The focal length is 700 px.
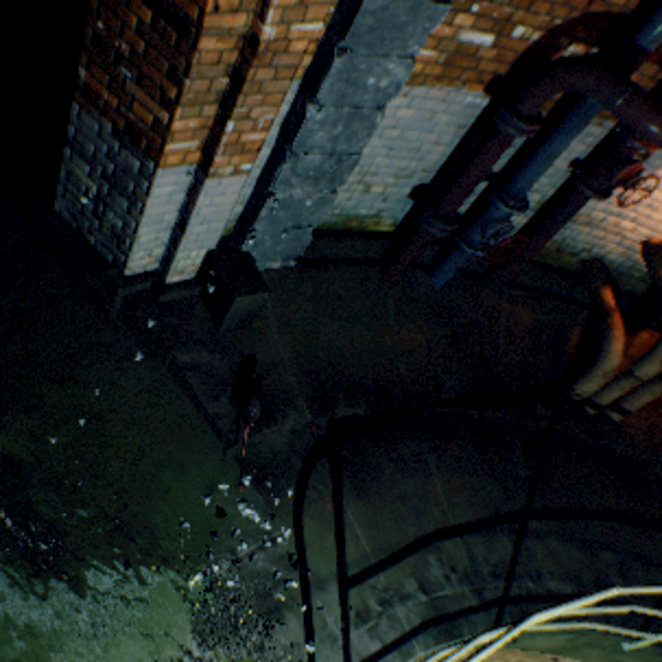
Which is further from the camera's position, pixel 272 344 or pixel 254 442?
pixel 272 344

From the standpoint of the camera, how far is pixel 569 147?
6361 mm

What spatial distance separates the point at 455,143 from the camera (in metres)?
5.98

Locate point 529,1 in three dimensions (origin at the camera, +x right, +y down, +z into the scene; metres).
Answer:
(1.25, -2.12, 5.08)

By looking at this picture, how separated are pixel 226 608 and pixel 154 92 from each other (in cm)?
350

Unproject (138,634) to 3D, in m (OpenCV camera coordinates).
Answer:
(-1.30, 2.06, 4.39)

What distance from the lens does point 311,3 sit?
4.04 meters

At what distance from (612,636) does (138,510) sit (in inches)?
160

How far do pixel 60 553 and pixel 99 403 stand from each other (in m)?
1.19

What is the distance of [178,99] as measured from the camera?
4.30 m

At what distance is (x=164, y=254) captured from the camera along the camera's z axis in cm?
543

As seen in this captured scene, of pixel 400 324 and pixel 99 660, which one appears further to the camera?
pixel 400 324

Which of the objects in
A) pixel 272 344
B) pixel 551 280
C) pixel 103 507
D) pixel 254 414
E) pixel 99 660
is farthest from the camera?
pixel 551 280

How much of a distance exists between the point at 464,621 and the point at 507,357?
2792 millimetres

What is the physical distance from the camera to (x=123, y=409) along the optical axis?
5.18m

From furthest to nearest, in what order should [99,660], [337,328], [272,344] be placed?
[337,328]
[272,344]
[99,660]

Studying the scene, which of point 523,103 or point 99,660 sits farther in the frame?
point 523,103

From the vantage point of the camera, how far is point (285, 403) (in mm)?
5690

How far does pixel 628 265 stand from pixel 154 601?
569 centimetres

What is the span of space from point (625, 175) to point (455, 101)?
5.15 ft

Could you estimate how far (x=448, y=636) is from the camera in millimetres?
5218

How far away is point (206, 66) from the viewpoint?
419cm

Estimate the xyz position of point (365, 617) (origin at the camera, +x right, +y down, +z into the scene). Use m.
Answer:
(0.24, 2.11, 5.00)
